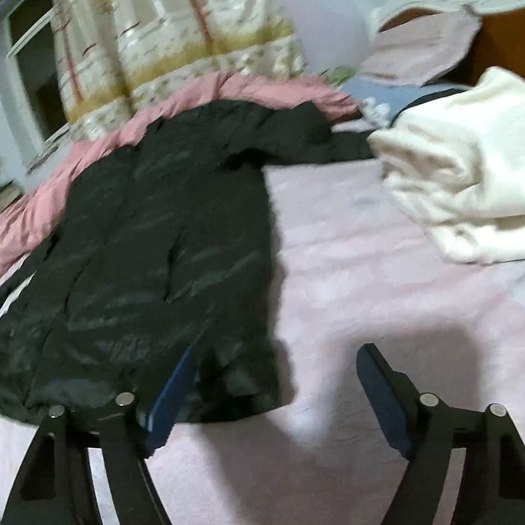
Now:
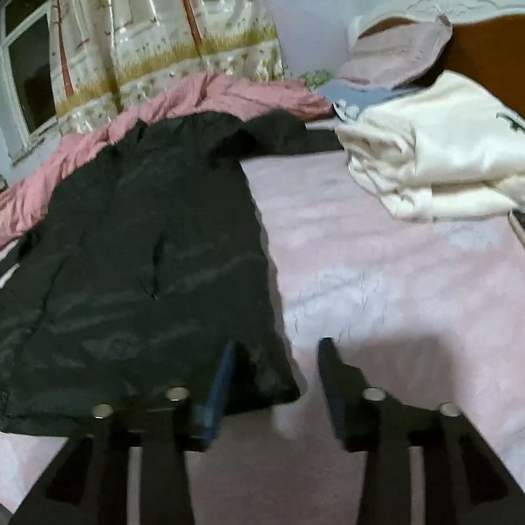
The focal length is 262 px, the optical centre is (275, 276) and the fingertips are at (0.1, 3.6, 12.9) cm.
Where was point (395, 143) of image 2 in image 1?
[451, 161]
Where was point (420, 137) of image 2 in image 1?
[485, 158]
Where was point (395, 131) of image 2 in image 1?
[449, 143]
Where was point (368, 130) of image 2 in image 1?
[413, 140]
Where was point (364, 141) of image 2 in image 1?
[408, 154]
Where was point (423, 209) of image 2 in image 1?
[484, 252]
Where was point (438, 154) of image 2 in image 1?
[507, 180]
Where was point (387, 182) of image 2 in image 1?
[439, 211]
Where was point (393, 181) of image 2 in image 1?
[448, 210]
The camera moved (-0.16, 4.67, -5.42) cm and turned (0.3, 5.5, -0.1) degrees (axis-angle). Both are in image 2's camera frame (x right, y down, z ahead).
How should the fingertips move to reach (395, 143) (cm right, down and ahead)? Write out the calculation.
Match in image 1: (451, 161)
Lens distortion: too large to triangulate
Depth by eye ≈ 21.7 cm
Right of the camera ≈ 12.0 cm
Down from the camera ≈ -13.4 cm
From the fingertips = (right, down, depth) - fingertips = (12.0, -13.4, 21.7) - (0.1, 3.6, 12.9) = (11.9, -17.0, 8.8) cm
Would closing now pinch that exact spot? no
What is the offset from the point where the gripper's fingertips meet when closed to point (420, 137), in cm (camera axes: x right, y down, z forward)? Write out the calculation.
Match in image 1: (485, 158)
Lens distortion: too large to triangulate
Depth by eye ≈ 18.6 cm
Right of the camera ≈ 13.1 cm
Down from the camera ≈ -12.6 cm
From the fingertips = (right, down, depth) - fingertips = (13.1, -12.6, 18.6) - (0.1, 3.6, 12.9) = (13.0, -16.2, 5.7) cm
Would closing now pinch that exact spot? no
